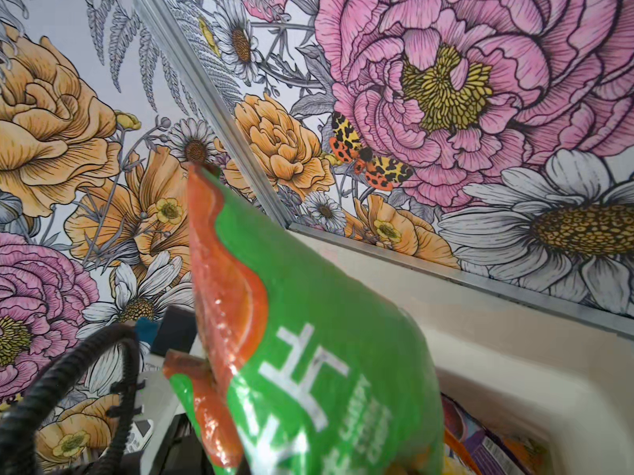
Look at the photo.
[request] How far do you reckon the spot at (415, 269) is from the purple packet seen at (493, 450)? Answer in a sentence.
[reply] The Euclidean distance from the spot at (415, 269) to the purple packet seen at (493, 450) measures 12.2 in.
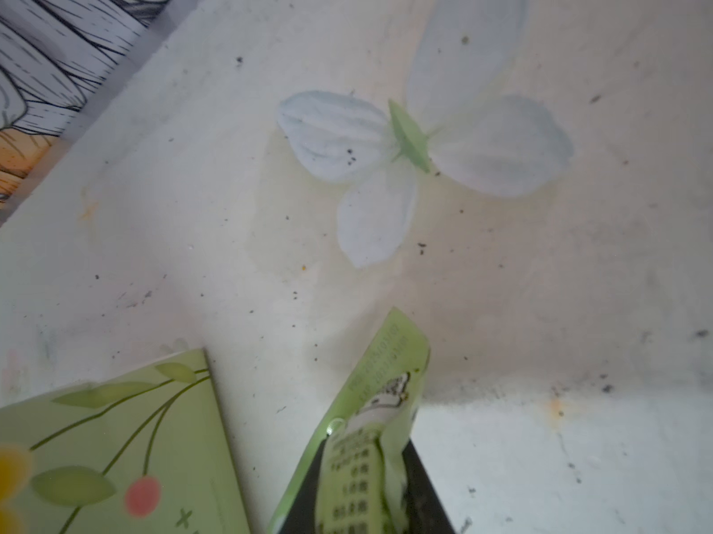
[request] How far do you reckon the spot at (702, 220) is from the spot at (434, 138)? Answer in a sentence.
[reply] The Euclidean distance from the spot at (702, 220) to the spot at (434, 138) measures 3.2 in.
